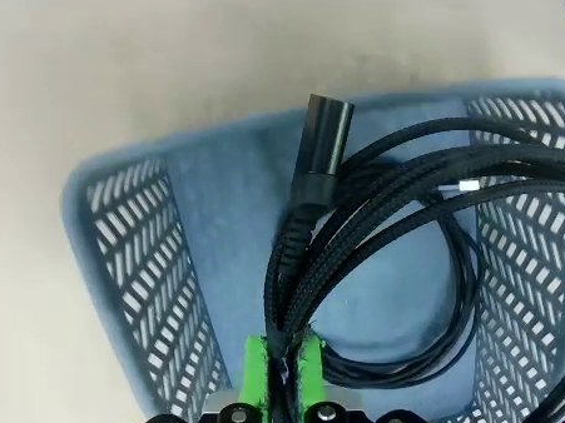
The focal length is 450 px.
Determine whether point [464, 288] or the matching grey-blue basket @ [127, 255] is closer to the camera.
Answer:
the matching grey-blue basket @ [127, 255]
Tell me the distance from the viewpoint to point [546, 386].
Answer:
around 22.1 centimeters
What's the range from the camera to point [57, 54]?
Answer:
around 26.7 centimeters
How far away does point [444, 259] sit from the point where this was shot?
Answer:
around 31.2 centimeters
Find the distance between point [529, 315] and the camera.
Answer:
around 23.9 centimeters
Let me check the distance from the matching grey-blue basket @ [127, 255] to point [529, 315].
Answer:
around 22.8 centimeters
